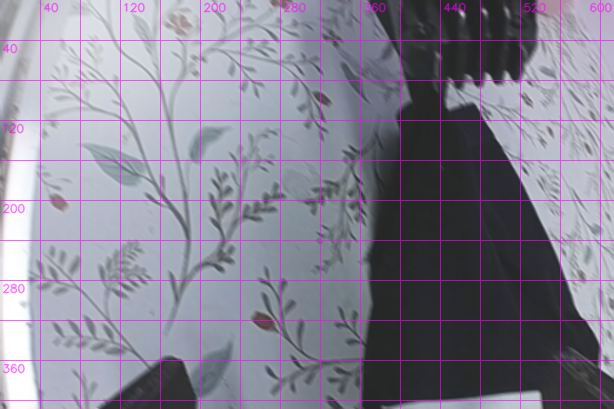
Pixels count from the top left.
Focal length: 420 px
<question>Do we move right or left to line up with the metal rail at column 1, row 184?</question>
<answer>left</answer>
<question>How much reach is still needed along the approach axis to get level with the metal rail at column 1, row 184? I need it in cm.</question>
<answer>5.7</answer>
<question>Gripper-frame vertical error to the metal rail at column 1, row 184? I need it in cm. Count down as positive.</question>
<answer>-2.3</answer>
